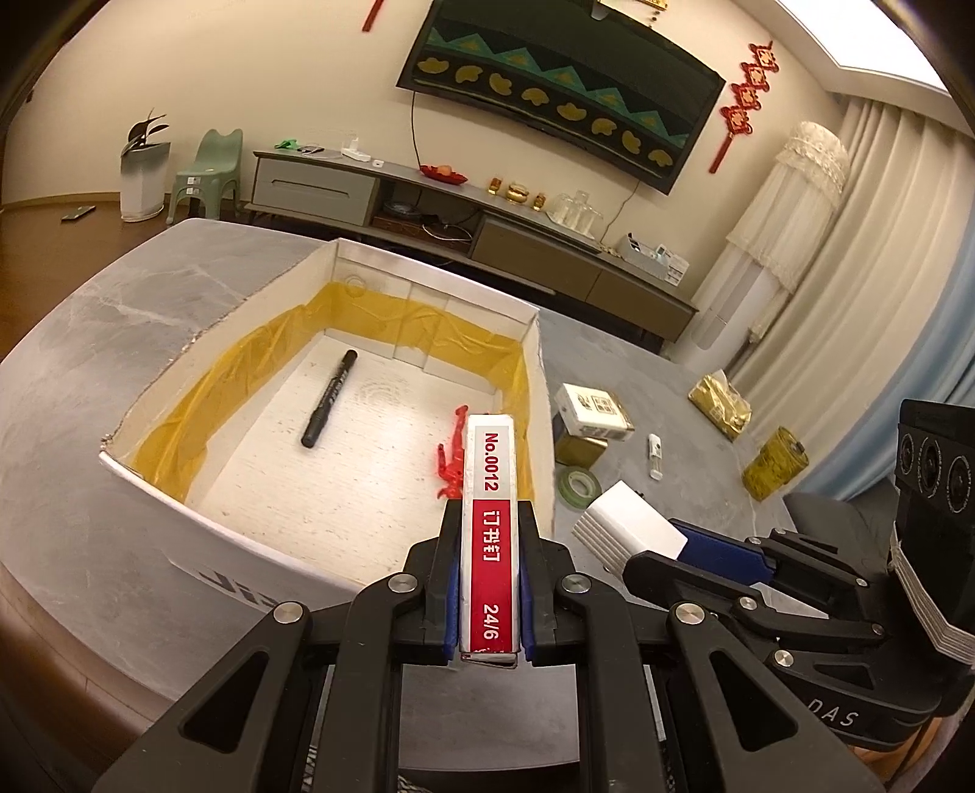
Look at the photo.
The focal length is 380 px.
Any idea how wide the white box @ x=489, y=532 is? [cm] 1.4 cm
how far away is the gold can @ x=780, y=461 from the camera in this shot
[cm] 47.0 cm
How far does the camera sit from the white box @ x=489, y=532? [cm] 9.1 cm
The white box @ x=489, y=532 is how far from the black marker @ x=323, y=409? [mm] 266 mm
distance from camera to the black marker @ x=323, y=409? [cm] 31.1 cm
